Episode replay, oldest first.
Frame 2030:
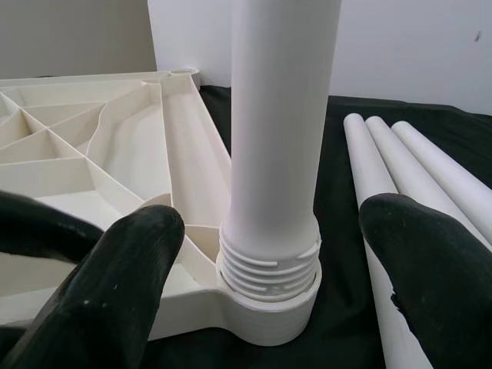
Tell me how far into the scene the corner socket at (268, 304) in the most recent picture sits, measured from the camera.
13 centimetres
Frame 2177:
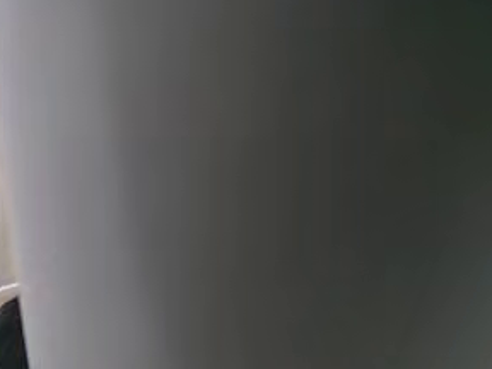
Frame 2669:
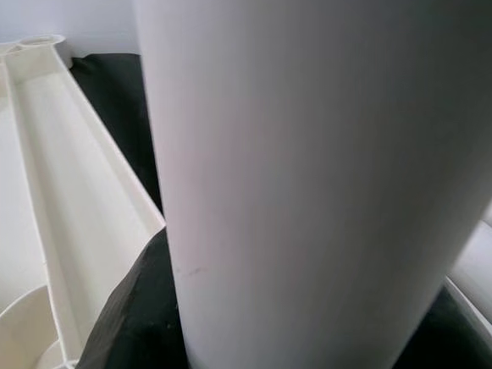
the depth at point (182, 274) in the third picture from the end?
17 centimetres
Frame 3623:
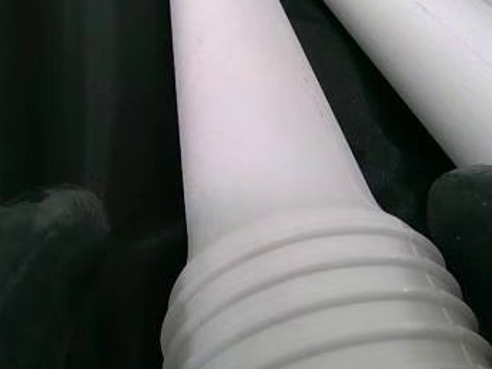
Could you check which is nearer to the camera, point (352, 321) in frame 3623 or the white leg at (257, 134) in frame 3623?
point (352, 321) in frame 3623
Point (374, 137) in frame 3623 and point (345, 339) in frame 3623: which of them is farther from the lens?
point (374, 137) in frame 3623
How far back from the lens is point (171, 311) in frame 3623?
8 centimetres
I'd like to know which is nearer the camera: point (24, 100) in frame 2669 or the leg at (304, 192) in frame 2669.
the leg at (304, 192) in frame 2669
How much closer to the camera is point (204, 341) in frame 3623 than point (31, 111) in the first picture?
29 centimetres
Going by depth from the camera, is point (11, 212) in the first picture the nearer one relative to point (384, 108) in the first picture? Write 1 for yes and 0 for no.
1
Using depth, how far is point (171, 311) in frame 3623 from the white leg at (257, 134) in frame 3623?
4 centimetres
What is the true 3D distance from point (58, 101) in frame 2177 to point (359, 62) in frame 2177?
2 centimetres
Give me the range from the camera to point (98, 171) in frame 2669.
22 centimetres
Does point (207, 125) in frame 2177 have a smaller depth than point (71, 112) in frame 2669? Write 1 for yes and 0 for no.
1
